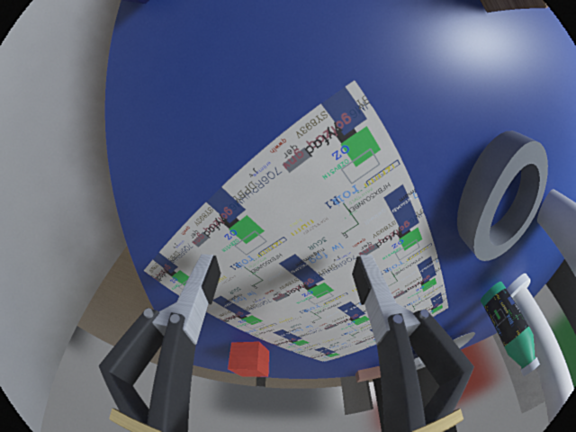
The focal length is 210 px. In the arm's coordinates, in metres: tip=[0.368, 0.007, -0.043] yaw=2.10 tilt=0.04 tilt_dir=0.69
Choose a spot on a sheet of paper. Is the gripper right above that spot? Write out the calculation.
Sheet of paper: pixel (312, 234)
Where the gripper would land: (286, 245)
Error right in the image ≈ 0.016 m
Error up in the image ≈ 0.009 m
Image right, in the arm's axes = (cos(yaw), sin(yaw)) = (cos(2.10), sin(2.10)) = (-0.505, 0.863)
Image up, in the arm's axes = (-sin(yaw), cos(yaw)) = (-0.863, -0.505)
Move = error right × image right + error up × image up = 0.016 × (-0.505, 0.863) + 0.009 × (-0.863, -0.505) = (-0.016, 0.009) m
Target = tip + move = (0.368, 0.007) + (-0.016, 0.009) = (0.352, 0.016) m
Distance to move = √((-0.016)² + 0.009²) = 0.018 m
Lined up (within 0.02 m)? 0.018 < 0.02, so yes
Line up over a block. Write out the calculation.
Block: pixel (367, 373)
Where the gripper would land: (286, 245)
Error right in the image ≈ 0.174 m
Error up in the image ≈ -0.370 m
Image right, in the arm's axes = (cos(yaw), sin(yaw)) = (cos(2.10), sin(2.10)) = (-0.505, 0.863)
Image up, in the arm's axes = (-sin(yaw), cos(yaw)) = (-0.863, -0.505)
Move = error right × image right + error up × image up = 0.174 × (-0.505, 0.863) + (-0.370) × (-0.863, -0.505) = (0.231, 0.337) m
Target = tip + move = (0.368, 0.007) + (0.231, 0.337) = (0.599, 0.344) m
Distance to move = √(0.231² + 0.337²) = 0.409 m
Lined up before the move (within 0.02 m)? 0.409 ≥ 0.02, so no
